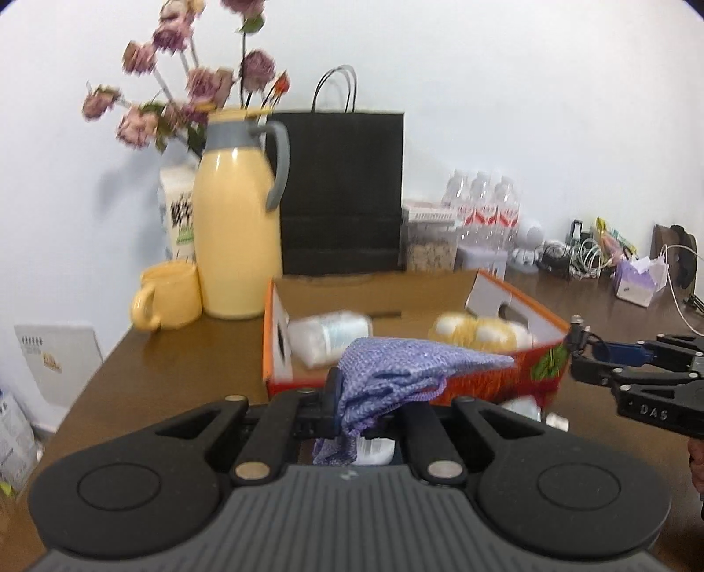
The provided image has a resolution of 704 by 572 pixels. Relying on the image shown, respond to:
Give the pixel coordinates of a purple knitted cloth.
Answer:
(405,370)

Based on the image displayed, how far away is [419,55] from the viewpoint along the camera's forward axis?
1.894ft

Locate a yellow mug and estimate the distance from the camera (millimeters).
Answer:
(170, 293), 427 millimeters

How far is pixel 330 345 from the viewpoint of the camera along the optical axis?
13.76 inches

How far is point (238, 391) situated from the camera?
0.33m

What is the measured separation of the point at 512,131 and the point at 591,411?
66.6 centimetres

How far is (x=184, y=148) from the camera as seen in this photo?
599 millimetres

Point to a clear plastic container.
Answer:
(328, 335)

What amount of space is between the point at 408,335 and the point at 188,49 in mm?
742

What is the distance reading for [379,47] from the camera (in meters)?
0.56

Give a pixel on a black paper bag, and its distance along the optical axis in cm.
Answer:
[341, 189], 57.8 cm

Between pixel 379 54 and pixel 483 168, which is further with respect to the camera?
pixel 483 168

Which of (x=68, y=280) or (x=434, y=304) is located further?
(x=68, y=280)

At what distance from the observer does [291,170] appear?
0.56 meters

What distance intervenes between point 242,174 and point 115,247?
1.603ft

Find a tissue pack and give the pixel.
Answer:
(638, 282)

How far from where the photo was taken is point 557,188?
28.72 inches

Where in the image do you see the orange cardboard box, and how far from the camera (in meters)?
(519,379), 0.294 meters

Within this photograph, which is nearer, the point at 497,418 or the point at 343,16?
the point at 497,418

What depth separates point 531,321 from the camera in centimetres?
37.8

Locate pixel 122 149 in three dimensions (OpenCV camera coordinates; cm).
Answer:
(-52.7, -33.4, 57.1)

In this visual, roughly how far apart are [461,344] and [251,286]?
30.4 centimetres

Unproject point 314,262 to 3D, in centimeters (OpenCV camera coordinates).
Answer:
(-6.7, -5.9, 61.8)
